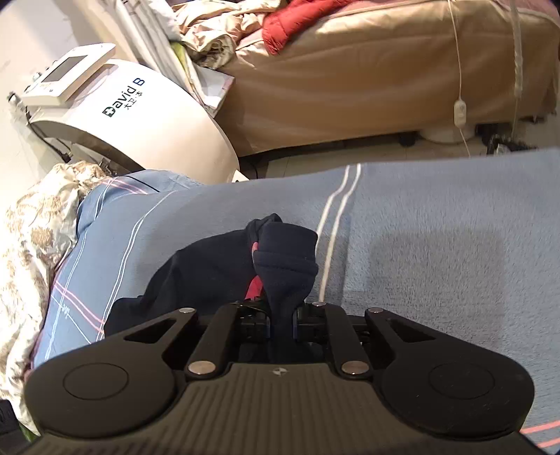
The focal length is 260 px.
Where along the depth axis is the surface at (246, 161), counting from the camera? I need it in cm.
130.7 cm

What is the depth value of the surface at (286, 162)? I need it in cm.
124.4 cm

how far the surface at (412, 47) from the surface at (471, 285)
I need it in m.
0.734 m

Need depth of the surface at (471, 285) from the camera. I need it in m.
0.139 m

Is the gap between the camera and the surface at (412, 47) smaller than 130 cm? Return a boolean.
true

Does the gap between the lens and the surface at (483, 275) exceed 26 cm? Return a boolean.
false

